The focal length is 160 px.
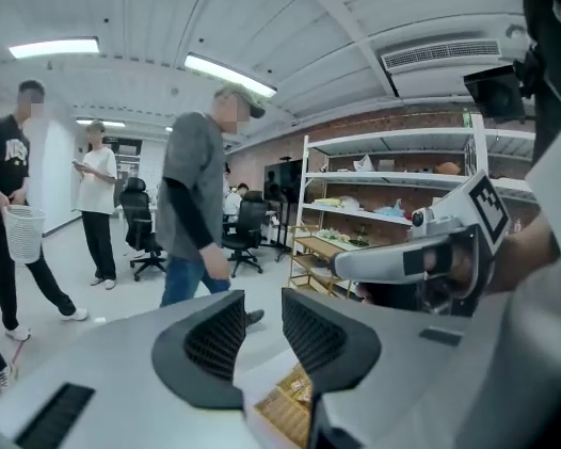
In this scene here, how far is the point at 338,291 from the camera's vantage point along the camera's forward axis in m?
1.896

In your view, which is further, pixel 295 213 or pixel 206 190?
pixel 295 213

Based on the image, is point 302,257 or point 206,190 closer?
point 206,190

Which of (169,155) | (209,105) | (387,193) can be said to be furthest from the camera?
(209,105)

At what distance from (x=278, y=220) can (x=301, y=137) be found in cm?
175.0

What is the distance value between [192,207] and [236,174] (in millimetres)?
4711

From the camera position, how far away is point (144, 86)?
1.624 metres

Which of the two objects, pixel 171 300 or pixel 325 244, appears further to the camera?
pixel 325 244

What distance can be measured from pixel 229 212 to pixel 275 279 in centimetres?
161.2

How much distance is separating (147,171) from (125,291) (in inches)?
170.04

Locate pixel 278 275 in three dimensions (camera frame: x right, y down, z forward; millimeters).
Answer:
(-16, 731, 2256)

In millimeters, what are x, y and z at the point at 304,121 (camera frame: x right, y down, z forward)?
(512, -2006, 2760)

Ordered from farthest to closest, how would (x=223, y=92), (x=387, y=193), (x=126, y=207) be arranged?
1. (x=387, y=193)
2. (x=126, y=207)
3. (x=223, y=92)

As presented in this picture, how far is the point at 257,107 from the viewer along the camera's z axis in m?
0.678

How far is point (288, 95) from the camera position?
229.5cm

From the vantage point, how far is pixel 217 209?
27.37 inches

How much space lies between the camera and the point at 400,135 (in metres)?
1.285

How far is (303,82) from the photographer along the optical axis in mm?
1920

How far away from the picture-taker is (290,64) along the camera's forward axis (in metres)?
1.555

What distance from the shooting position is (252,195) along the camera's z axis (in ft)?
7.937

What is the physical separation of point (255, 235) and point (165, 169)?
1668mm

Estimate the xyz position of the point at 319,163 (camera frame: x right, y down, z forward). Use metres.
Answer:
(0.699, -1.053, 2.671)

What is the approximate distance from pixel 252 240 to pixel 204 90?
2.774 metres
